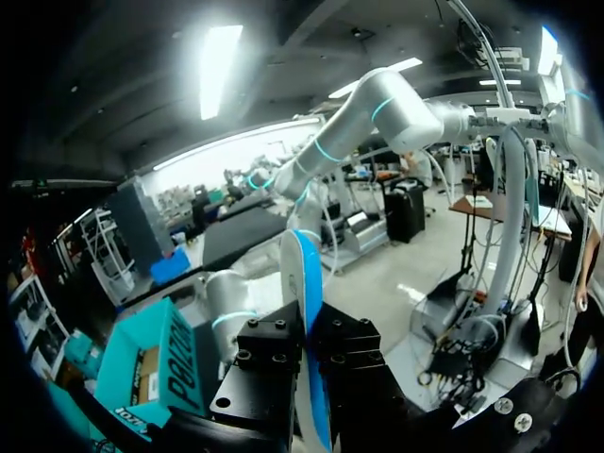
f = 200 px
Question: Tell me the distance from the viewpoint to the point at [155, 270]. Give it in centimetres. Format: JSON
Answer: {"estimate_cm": 109.7}

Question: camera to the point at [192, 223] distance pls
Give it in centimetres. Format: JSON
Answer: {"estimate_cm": 443.2}

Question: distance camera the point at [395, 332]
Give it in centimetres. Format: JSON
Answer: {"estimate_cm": 109.4}

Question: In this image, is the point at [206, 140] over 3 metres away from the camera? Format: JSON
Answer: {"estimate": true}

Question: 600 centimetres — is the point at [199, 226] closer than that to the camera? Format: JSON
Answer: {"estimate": true}

